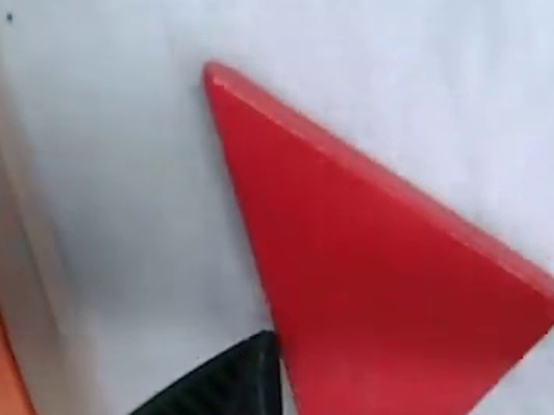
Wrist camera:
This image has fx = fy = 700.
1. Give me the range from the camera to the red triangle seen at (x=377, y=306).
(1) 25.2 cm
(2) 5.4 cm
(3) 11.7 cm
3
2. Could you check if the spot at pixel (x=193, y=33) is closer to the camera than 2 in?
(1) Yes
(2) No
2
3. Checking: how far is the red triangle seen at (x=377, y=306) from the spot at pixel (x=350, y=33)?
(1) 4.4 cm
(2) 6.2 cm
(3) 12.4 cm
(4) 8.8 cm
1
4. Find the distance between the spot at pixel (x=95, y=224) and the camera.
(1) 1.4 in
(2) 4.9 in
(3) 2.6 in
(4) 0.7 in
2
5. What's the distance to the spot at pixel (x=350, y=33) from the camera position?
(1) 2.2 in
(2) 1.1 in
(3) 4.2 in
3
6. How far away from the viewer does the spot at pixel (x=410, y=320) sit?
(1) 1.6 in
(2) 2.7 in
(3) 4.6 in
3
